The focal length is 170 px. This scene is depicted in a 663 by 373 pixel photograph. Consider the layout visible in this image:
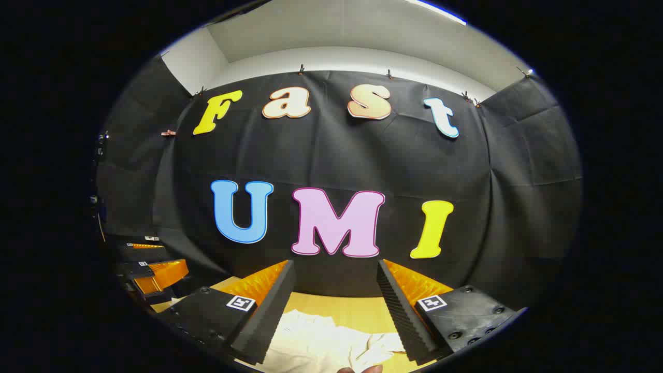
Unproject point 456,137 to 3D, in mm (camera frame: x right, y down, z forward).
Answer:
(670, -326, 667)

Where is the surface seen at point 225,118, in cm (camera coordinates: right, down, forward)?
(-56.4, -43.1, 66.6)

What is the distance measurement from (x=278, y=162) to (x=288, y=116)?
0.890ft

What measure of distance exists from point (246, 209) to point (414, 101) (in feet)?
3.460

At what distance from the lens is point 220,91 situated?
71.8cm

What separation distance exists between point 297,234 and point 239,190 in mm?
345

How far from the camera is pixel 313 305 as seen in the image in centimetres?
62.6

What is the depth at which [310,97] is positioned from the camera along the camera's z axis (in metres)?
0.730

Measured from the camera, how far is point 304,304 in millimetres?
626

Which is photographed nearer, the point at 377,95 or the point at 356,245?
the point at 356,245

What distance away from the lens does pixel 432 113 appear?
692 millimetres

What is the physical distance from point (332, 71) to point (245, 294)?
113.1cm

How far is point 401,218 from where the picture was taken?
650mm

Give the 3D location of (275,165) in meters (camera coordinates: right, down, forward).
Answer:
(-0.245, -0.124, 0.679)

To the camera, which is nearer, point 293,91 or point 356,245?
point 356,245

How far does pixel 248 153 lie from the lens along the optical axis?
2.225 feet

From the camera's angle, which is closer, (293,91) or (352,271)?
(352,271)

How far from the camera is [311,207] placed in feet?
2.148

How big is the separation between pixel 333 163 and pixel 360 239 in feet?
1.208

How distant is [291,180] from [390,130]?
50.7 cm

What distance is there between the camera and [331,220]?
0.649m
